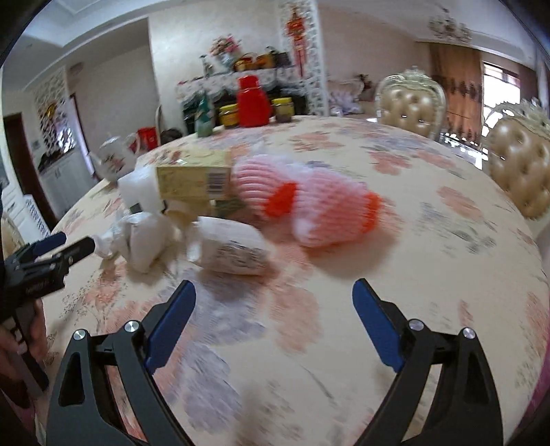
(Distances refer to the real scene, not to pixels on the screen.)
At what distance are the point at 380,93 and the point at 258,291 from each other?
4.911ft

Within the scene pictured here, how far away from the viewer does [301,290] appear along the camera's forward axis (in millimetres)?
187

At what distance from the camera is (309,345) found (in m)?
0.14

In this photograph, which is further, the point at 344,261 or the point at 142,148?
the point at 142,148

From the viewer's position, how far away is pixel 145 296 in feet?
0.63

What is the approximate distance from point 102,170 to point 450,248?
2.770 ft

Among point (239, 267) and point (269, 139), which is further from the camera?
point (269, 139)

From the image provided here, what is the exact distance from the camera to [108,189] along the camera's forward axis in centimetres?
51.2

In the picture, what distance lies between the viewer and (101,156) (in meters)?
0.47

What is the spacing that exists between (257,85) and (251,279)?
33.78 inches

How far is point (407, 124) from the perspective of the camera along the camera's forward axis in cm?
97.8

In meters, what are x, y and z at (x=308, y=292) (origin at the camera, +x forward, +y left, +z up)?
(0.184, -0.030, -0.061)

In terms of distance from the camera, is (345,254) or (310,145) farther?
(310,145)

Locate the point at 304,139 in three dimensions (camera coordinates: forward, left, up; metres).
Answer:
(0.596, -0.088, 0.260)

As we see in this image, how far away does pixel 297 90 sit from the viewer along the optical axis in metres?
2.36

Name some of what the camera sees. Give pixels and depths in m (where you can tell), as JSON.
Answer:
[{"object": "red flask", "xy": [253, 103], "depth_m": 0.780}, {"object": "box", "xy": [193, 182], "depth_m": 0.248}, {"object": "table cloth", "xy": [395, 213], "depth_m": 0.261}, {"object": "pink nets", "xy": [309, 209]}]

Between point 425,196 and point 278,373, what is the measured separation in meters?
0.34

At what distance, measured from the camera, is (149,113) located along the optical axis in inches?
102.61
